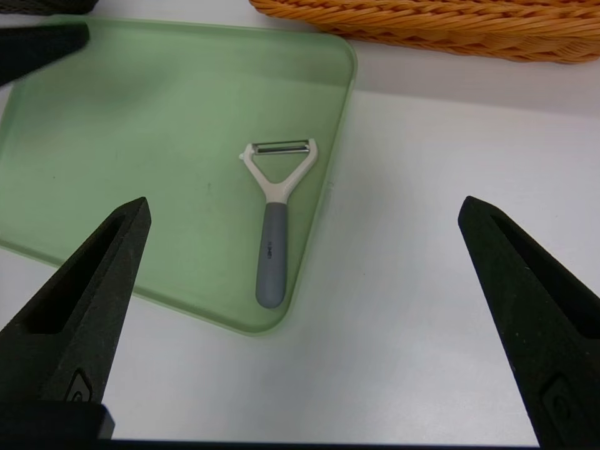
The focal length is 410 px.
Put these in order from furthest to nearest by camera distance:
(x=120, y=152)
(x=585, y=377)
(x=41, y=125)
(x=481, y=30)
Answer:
(x=41, y=125)
(x=120, y=152)
(x=481, y=30)
(x=585, y=377)

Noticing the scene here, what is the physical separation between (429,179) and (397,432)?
19.2cm

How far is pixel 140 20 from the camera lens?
416 mm

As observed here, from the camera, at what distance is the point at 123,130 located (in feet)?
1.316

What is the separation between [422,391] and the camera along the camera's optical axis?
0.302 metres

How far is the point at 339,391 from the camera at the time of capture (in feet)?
1.029

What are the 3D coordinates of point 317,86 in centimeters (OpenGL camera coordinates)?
(1.5, 12.3, -36.3)

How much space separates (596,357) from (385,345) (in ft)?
0.847

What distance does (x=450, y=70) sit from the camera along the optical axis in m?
0.342

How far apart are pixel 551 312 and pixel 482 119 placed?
291 mm

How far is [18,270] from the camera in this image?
40.2 centimetres

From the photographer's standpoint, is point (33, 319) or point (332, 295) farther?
point (332, 295)

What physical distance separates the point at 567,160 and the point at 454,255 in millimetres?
106

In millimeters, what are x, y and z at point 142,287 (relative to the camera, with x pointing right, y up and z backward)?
(-146, -58, -365)

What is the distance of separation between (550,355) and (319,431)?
0.274 m

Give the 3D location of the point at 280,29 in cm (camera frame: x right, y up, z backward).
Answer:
(-1.9, 18.4, -38.1)

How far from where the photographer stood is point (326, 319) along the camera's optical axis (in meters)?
0.326

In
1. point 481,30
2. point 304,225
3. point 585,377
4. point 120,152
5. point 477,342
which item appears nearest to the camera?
point 585,377

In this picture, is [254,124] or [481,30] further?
[254,124]

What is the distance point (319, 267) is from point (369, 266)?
0.040 metres

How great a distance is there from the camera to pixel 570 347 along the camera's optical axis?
0.069 m

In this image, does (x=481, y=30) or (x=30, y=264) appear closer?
(x=481, y=30)

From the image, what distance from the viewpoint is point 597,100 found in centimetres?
31.4
